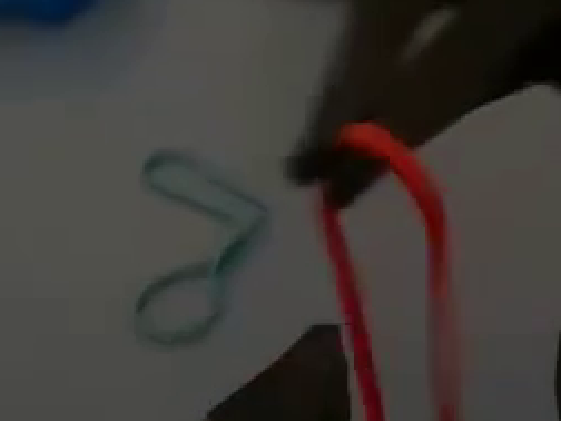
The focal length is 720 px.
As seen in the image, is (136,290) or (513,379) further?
(136,290)

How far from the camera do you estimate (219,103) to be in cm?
42.6

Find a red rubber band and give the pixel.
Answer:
(386,359)

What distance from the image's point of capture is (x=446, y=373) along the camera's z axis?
266 millimetres

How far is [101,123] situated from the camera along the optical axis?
1.362 feet

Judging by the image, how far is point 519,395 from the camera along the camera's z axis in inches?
10.04

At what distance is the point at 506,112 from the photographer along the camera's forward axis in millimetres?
403

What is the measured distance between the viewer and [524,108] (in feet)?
1.333

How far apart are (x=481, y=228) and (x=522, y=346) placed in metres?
0.071

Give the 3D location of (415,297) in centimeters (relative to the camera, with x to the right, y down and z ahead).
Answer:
(5.7, 3.6, 29.8)

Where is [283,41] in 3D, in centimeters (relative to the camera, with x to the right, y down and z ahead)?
(0.4, -11.0, 48.2)

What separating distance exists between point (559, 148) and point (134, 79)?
0.251 m

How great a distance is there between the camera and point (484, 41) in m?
0.100

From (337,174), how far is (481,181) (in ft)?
0.891

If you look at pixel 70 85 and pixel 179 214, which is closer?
pixel 179 214

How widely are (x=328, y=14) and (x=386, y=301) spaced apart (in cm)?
27.5

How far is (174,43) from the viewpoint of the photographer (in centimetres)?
48.6
